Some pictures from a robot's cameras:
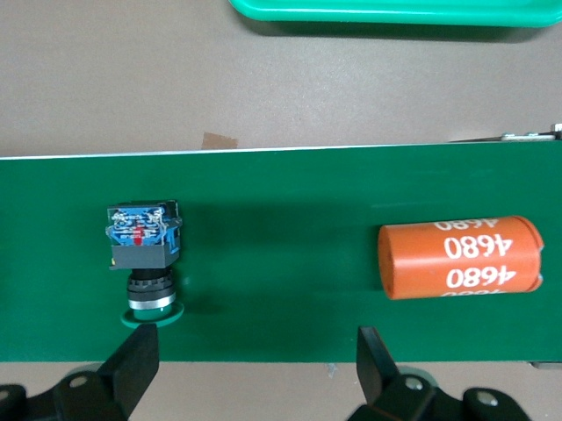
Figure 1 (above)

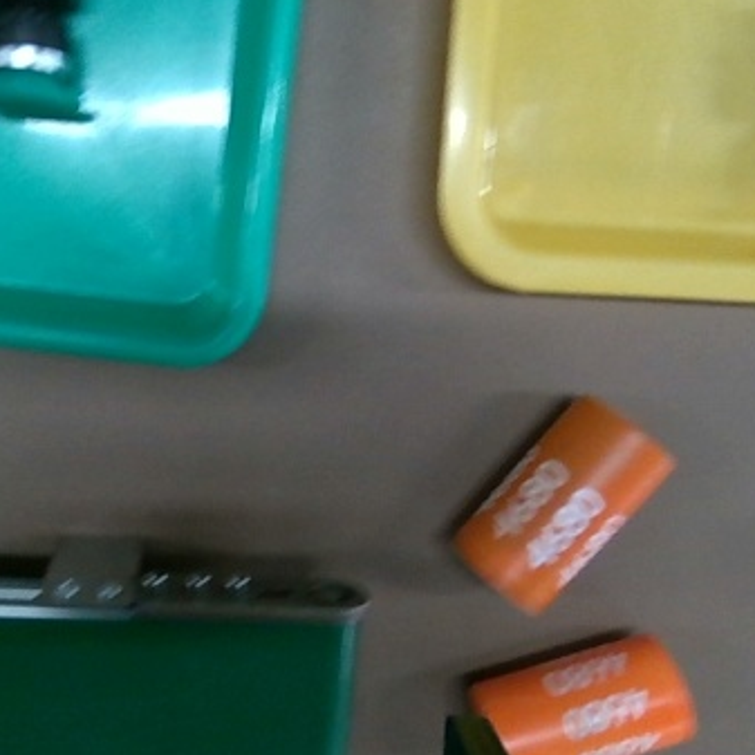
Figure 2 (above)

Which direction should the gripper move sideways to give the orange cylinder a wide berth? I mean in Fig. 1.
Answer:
Left
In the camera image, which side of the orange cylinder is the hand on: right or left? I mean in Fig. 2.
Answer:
Left
